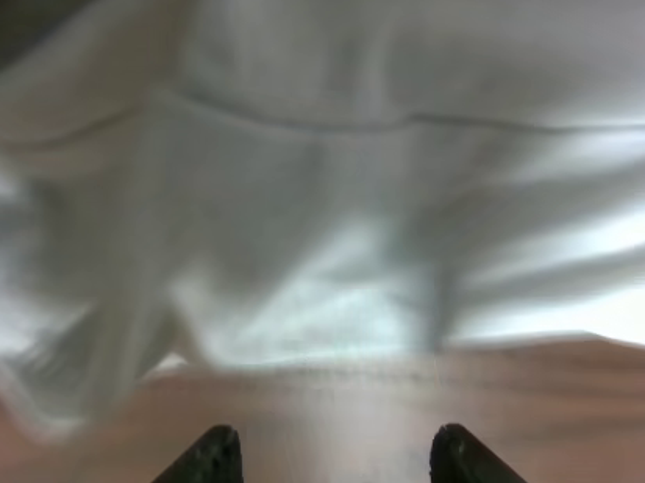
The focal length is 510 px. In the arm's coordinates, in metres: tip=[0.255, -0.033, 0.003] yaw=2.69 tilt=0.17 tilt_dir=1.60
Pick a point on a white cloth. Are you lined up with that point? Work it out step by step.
White cloth: pixel (319, 175)
Spot straight below the gripper: (327, 383)
Offset right in the image ~ -0.002 m
Offset up in the image ~ 0.049 m
Image right, in the arm's axes = (cos(yaw), sin(yaw)) = (cos(2.69), sin(2.69)) = (-0.900, 0.436)
Image up, in the arm's axes = (-sin(yaw), cos(yaw)) = (-0.436, -0.900)
Move = offset right * image right + offset up * image up = -0.002 * (-0.900, 0.436) + 0.049 * (-0.436, -0.900) = (-0.020, -0.045) m
Goal = tip + move = (0.255, -0.033) + (-0.020, -0.045) = (0.235, -0.078) m
Distance to move = sqrt((-0.020)**2 + (-0.045)**2) = 0.049 m
Lined up (within 0.02 m)? 0.049 >= 0.02, so no
